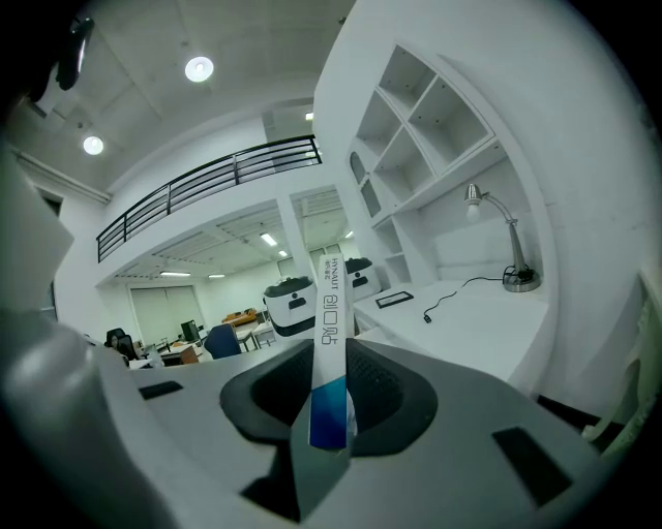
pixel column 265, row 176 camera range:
2.20 m
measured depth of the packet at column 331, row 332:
0.11 m
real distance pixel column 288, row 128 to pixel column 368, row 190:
4.10 m
